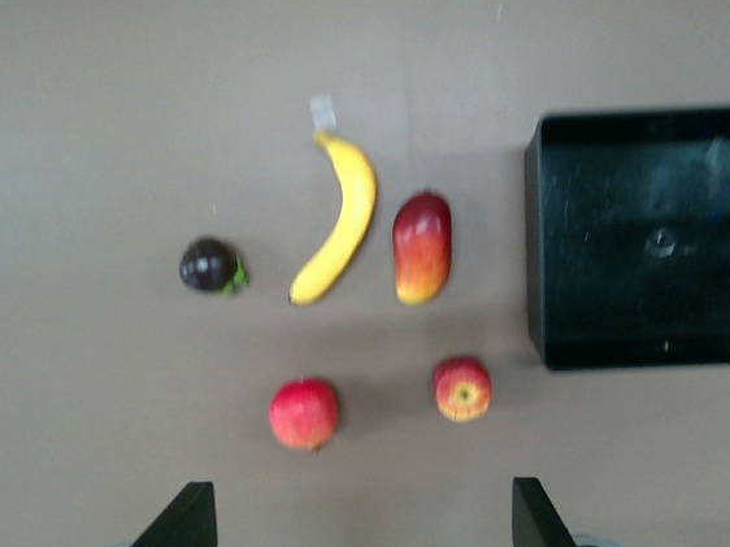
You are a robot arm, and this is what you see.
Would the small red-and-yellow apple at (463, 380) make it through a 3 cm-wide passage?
No
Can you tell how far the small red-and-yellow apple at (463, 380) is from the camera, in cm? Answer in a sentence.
The small red-and-yellow apple at (463, 380) has a depth from the camera of 54.0 cm.
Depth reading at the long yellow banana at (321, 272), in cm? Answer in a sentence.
The camera's distance to the long yellow banana at (321, 272) comes out to 54.9 cm.
